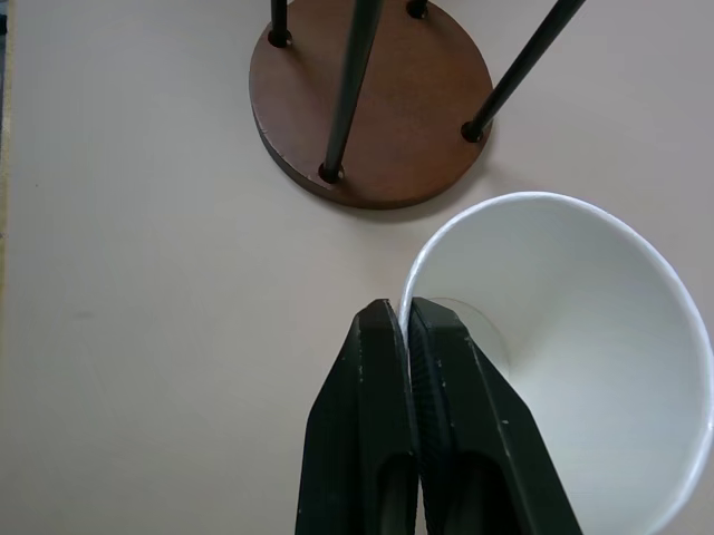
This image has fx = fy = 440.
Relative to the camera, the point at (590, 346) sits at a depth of 11.4 centimeters.
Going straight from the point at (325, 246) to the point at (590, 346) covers 10.1 centimeters.
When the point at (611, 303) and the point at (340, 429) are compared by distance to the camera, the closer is the point at (340, 429).
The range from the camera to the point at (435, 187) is 18.3 centimeters.
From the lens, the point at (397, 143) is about 18.4 centimeters away.
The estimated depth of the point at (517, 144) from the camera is 20.0 centimeters.
